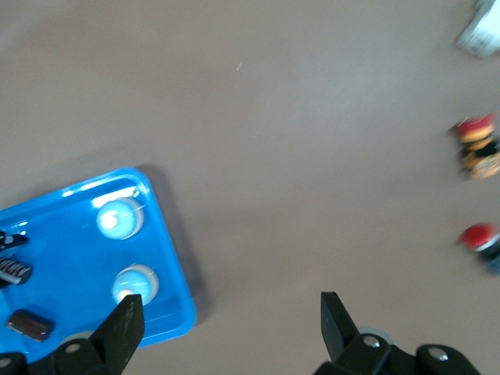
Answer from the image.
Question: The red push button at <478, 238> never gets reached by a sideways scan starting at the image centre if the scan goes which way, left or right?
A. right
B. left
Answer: B. left

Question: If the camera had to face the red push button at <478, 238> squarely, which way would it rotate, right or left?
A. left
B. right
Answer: B. right

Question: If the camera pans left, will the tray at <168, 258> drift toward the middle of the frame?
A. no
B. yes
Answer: B. yes

